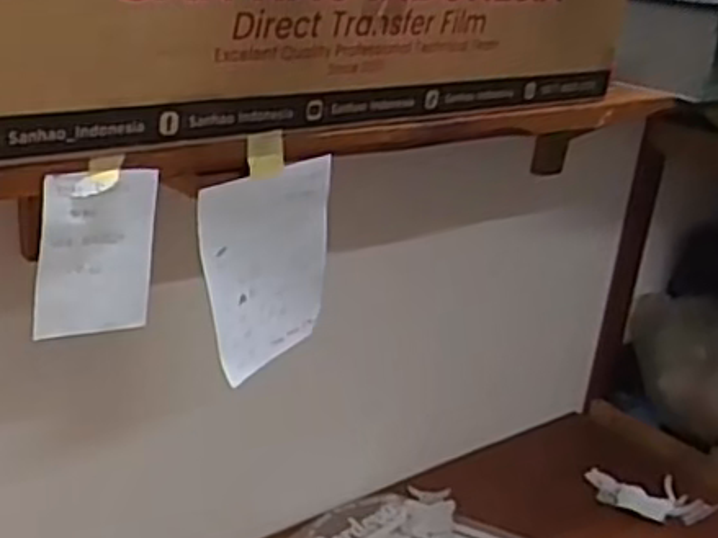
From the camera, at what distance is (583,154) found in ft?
4.892

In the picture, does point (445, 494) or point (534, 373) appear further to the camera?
point (534, 373)

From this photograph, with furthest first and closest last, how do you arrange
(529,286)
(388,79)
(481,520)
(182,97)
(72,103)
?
(529,286) > (481,520) > (388,79) > (182,97) > (72,103)

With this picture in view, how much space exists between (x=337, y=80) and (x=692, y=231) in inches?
43.67

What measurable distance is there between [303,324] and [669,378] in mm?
1028

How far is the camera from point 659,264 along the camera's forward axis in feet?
5.417

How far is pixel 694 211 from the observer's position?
160.0cm

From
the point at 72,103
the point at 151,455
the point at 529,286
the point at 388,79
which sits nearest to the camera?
the point at 72,103

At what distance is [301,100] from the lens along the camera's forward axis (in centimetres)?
65.0

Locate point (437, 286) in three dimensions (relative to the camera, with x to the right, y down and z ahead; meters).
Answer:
(0.122, 0.028, 1.526)

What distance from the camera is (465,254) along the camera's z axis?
1519 mm

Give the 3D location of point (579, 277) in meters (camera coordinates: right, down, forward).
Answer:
(0.354, 0.013, 1.588)

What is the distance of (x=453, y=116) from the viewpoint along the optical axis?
76.3 centimetres

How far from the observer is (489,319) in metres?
1.543

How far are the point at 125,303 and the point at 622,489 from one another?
108.5 cm

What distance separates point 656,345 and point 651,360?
0.093ft

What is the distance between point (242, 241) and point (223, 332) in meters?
0.065

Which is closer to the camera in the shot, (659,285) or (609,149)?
(609,149)

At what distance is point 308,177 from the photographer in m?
0.677

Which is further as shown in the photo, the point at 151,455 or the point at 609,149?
the point at 609,149

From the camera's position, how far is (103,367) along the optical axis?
103.9 centimetres

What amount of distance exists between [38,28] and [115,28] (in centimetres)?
4.6

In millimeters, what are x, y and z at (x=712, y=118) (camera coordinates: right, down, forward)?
(500, -215, 1424)
